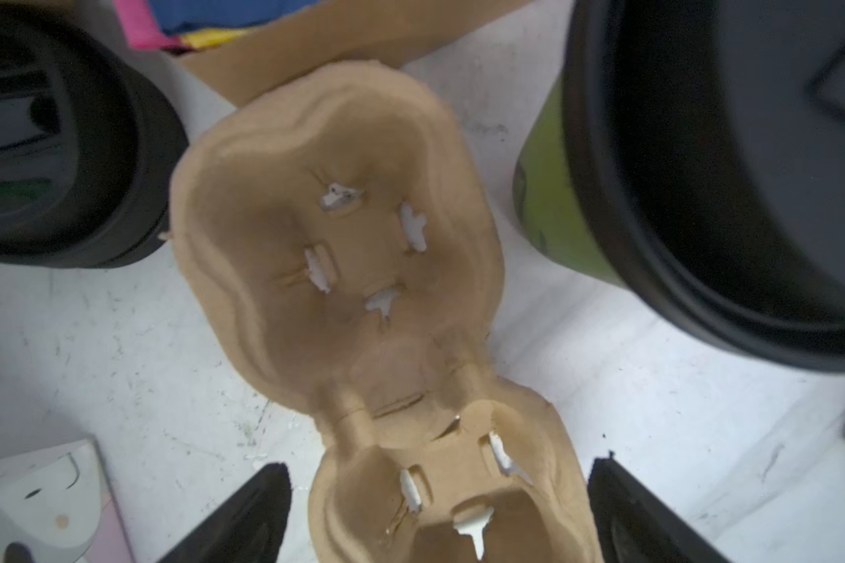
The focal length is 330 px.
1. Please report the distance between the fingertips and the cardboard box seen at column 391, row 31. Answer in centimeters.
~14.6 centimeters.
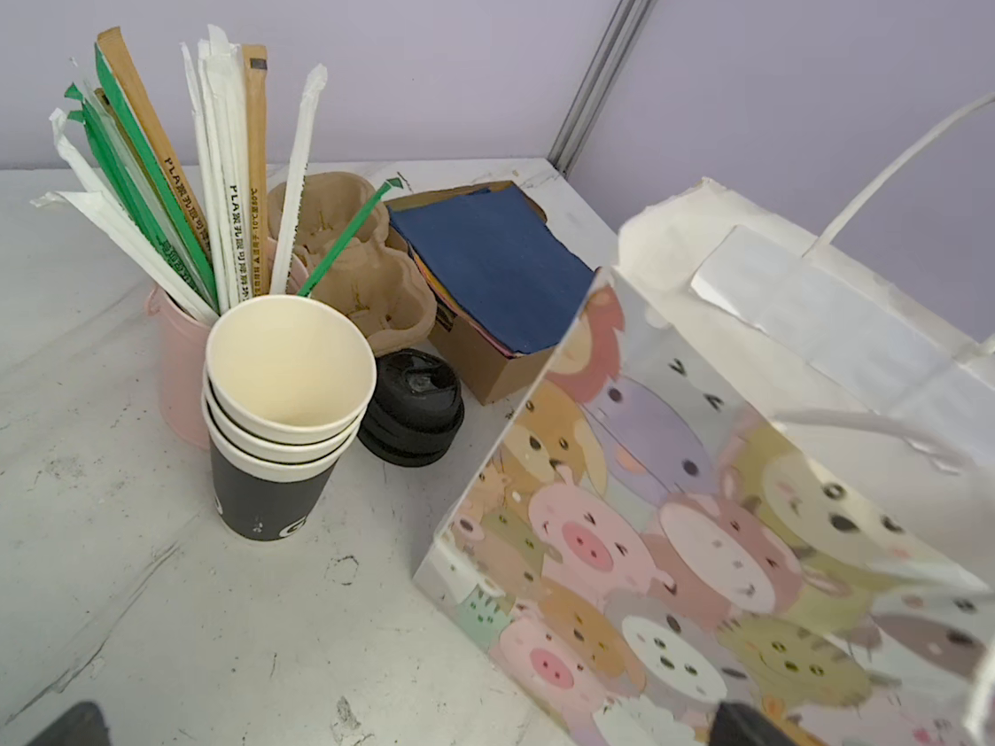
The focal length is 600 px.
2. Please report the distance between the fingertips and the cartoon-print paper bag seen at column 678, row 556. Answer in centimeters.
~20.3 centimeters.
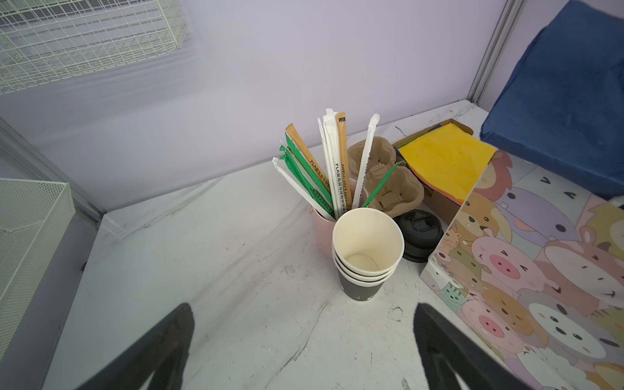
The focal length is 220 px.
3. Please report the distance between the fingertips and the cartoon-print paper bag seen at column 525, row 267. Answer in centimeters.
~24.0 centimeters.
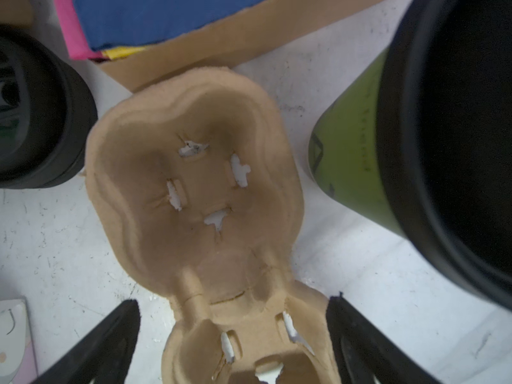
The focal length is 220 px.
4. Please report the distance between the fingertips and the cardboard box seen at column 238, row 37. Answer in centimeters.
~12.9 centimeters.
